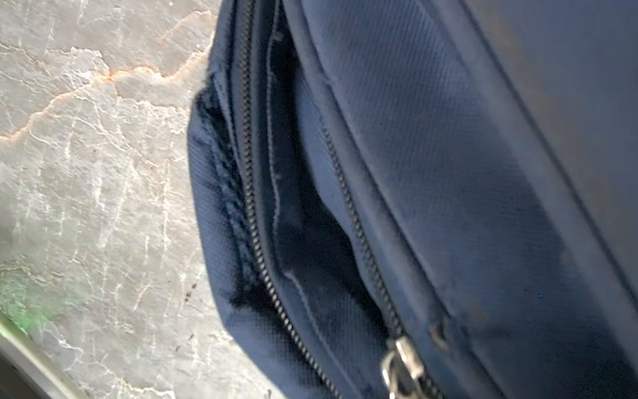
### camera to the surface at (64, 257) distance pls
Maybe 23.6 centimeters.

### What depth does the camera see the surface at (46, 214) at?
About 24.1 centimeters from the camera.

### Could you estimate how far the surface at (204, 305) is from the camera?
Maybe 20.5 centimeters.

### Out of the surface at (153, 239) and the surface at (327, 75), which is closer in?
The surface at (327, 75) is the nearer one.

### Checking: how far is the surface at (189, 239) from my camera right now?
About 20.9 centimeters from the camera.

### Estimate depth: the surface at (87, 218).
Approximately 23.1 centimeters.

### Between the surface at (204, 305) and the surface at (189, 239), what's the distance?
About 2.7 centimeters.

